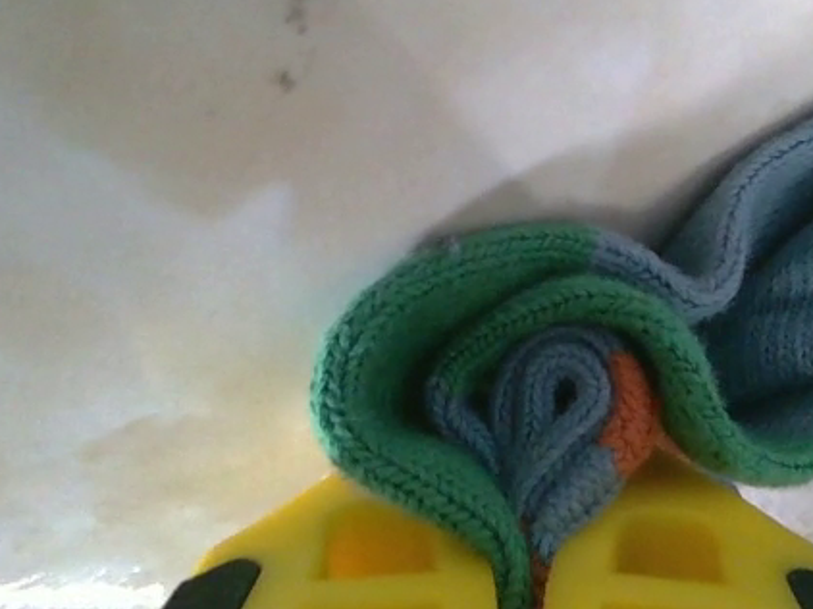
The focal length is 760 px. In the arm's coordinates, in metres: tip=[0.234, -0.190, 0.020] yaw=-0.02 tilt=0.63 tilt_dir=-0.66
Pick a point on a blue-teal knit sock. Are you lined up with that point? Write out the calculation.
Blue-teal knit sock: at (788, 286)
Going straight down, the gripper lands at: (479, 412)
Offset right in the picture ≈ 0.036 m
Offset up in the picture ≈ 0.018 m
Picture right, in the arm's axes = (cos(yaw), sin(yaw)) = (cos(-0.02), sin(-0.02)) = (1.000, -0.020)
Picture up, in the arm's axes = (-sin(yaw), cos(yaw)) = (0.020, 1.000)
Move = offset right × picture right + offset up × picture up = 0.036 × (1.000, -0.020) + 0.018 × (0.020, 1.000) = (0.036, 0.017) m
Target = tip + move = (0.234, -0.190) + (0.036, 0.017) = (0.270, -0.173) m
Distance to move = √(0.036² + 0.017²) = 0.040 m
Lined up (within 0.02 m)? 0.040 ≥ 0.02, so no
